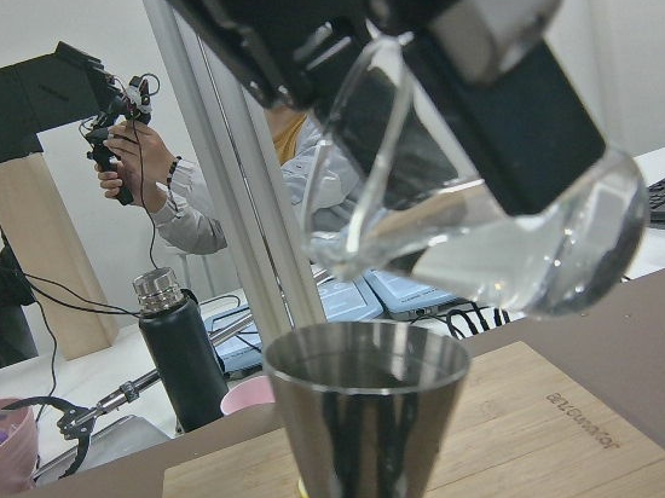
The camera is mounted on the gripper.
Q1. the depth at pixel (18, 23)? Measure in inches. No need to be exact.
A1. 82in from the camera.

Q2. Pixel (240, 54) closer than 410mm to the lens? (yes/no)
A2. yes

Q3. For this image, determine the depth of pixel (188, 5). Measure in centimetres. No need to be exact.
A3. I'd say 20cm.

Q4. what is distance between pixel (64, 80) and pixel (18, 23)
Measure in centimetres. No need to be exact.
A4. My estimate is 141cm.

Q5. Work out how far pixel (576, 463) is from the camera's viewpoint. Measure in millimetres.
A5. Looks like 354mm.

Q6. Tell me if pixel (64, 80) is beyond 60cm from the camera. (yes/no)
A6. yes

